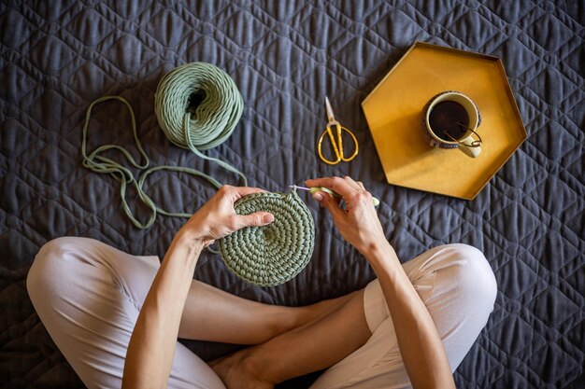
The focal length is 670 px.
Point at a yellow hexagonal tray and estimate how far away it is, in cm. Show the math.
Pixel: (410, 135)
Opposite edges: (369, 126), (519, 113)
Size in pixels = sqrt((519 - 369)^2 + (126 - 113)^2) = 151 px
Actual size: about 24.4 cm
Distance = focal length * actual size / size in pixels = 670 * 24.4 / 151 = 108.3 cm
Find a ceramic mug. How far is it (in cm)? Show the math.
Pixel: (452, 122)
Opposite edges: (433, 97), (477, 155)
Size in pixels = sqrt((477 - 433)^2 + (155 - 97)^2) = 73 px
Actual size: about 11.5 cm
Distance = focal length * actual size / size in pixels = 670 * 11.5 / 73 = 105.5 cm
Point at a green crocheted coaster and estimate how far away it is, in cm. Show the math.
Pixel: (270, 240)
Opposite edges: (241, 278), (302, 201)
Size in pixels = sqrt((302 - 241)^2 + (278 - 201)^2) = 98 px
Actual size: about 13.7 cm
Distance = focal length * actual size / size in pixels = 670 * 13.7 / 98 = 93.7 cm
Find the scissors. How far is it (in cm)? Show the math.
Pixel: (334, 142)
Opposite edges: (325, 96), (340, 160)
Size in pixels = sqrt((340 - 325)^2 + (160 - 96)^2) = 66 px
Actual size: about 10.7 cm
Distance = focal length * actual size / size in pixels = 670 * 10.7 / 66 = 108.6 cm
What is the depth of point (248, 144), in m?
1.09
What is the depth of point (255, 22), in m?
1.12
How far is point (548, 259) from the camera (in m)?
1.10
